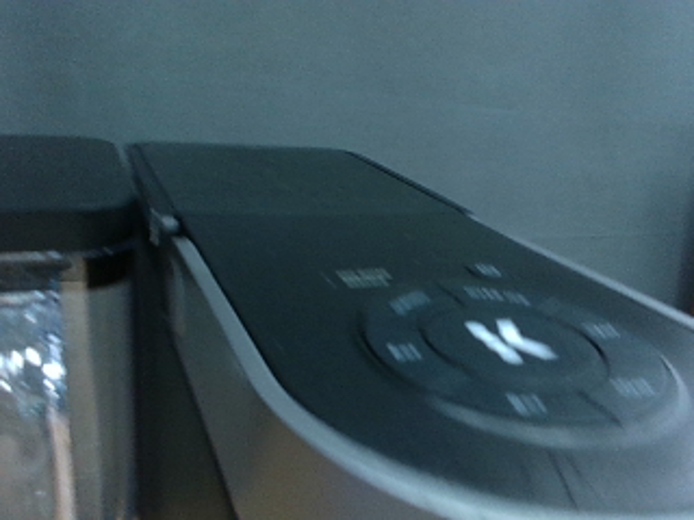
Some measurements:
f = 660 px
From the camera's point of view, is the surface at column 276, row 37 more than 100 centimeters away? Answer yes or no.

no

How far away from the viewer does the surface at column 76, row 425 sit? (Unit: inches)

9.1 inches

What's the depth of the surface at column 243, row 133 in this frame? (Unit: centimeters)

49.4 centimeters

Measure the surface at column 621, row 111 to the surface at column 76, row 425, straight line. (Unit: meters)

0.601 meters

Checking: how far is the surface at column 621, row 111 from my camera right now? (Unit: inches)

26.3 inches

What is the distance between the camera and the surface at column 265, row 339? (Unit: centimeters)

13.7 centimeters

